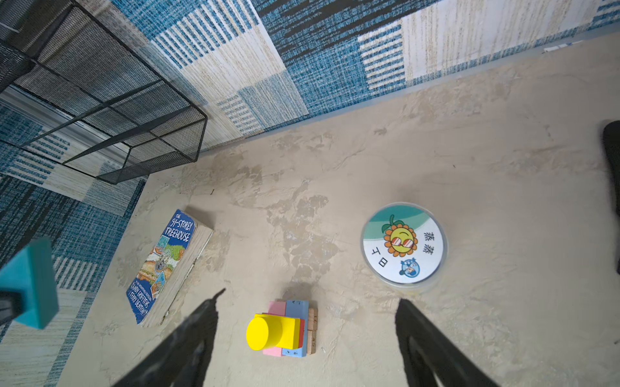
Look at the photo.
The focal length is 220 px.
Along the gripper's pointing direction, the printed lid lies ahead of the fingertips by 116 mm.
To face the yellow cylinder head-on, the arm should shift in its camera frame down.
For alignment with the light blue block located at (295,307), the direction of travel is left.
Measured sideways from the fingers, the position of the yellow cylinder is 46 mm to the left.
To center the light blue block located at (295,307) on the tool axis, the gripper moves 12 mm to the left and 180 mm down.
